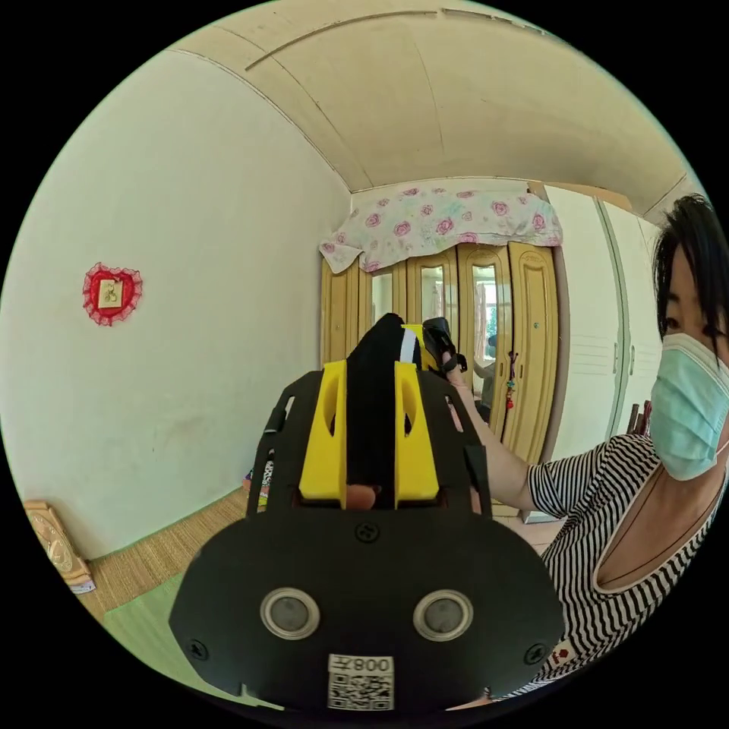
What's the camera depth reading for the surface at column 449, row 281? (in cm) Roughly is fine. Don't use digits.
One hundred fifty-eight centimetres
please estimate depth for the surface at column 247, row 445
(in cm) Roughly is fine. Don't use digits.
One hundred twenty-nine centimetres
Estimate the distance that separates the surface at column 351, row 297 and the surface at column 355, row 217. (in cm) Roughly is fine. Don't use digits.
Eighty-five centimetres
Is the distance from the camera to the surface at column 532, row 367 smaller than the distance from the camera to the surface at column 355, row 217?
Yes
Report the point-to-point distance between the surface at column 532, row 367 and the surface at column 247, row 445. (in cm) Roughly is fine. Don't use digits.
Two hundred nineteen centimetres
